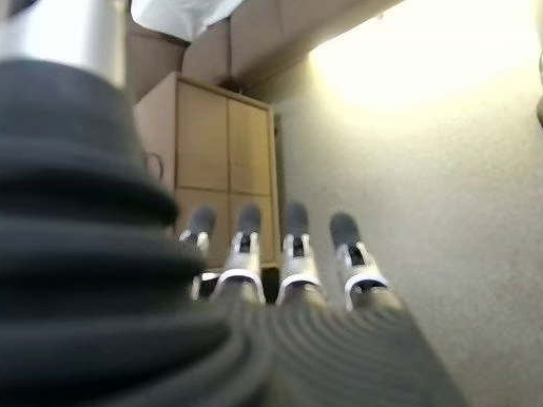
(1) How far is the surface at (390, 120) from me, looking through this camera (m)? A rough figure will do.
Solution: About 0.73 m from the camera.
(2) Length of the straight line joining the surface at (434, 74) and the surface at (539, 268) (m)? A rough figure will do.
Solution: ~0.41 m
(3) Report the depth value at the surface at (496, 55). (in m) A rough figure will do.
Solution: Around 0.60 m.
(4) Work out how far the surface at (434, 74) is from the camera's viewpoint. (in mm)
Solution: I'd say 667 mm.
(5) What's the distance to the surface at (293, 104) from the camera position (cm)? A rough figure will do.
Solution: I'd estimate 90 cm.
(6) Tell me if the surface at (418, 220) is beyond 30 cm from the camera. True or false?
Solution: True
